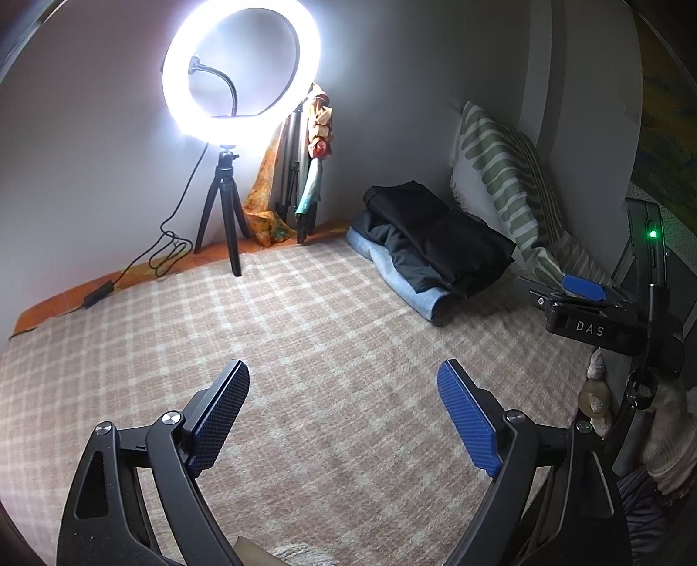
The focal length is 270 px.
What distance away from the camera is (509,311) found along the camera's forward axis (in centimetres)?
39.3

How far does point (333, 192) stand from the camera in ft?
1.810

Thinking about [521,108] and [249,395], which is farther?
[521,108]

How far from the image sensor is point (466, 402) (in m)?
0.080

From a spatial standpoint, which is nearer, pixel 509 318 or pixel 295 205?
pixel 509 318

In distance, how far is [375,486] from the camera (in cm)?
17.5

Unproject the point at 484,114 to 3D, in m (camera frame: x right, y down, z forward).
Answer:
(0.403, -0.500, 0.561)

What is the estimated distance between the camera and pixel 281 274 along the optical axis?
0.405m

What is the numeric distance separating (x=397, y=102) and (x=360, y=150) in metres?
0.155

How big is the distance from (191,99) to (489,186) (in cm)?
70.7

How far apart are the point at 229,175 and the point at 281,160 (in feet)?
0.331

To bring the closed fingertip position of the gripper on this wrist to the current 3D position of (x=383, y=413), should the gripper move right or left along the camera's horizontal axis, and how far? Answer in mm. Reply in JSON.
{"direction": "right", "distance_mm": 39}

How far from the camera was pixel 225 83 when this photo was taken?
10.32 inches

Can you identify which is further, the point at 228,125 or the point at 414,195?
the point at 414,195

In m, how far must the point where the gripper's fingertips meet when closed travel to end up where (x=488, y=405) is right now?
0.075

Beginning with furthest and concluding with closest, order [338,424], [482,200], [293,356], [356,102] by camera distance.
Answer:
1. [482,200]
2. [356,102]
3. [293,356]
4. [338,424]

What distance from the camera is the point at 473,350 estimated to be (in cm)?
31.5

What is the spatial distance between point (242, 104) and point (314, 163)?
15.4 centimetres

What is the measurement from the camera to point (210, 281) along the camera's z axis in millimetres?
367

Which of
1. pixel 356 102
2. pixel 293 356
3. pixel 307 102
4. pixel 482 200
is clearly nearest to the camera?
pixel 293 356

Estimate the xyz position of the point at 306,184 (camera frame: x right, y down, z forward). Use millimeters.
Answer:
(-60, -173, 414)

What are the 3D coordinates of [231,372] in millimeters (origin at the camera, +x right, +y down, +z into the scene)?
(-42, 32, 92)

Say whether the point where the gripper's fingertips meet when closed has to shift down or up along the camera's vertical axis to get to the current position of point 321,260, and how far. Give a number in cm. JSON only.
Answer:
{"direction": "up", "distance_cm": 8.5}

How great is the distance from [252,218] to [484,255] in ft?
1.274

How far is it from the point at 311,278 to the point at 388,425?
0.248 m

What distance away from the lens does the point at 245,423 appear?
209 mm

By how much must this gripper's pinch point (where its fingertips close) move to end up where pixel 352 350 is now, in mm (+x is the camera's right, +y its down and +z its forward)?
(11, 34, 169)
